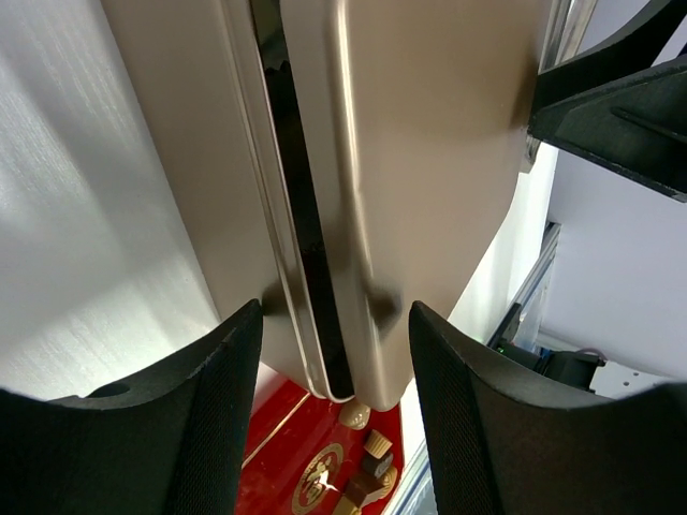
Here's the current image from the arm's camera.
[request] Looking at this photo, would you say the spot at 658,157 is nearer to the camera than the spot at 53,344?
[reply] no
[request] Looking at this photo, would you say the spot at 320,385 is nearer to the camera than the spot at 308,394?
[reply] yes
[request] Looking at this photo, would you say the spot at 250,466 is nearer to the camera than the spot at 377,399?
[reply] no
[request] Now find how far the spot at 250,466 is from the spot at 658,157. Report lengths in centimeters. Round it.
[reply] 26 cm
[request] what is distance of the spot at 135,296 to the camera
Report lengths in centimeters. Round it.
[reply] 15 cm
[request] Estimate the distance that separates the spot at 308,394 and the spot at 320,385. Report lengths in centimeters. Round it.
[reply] 11 cm
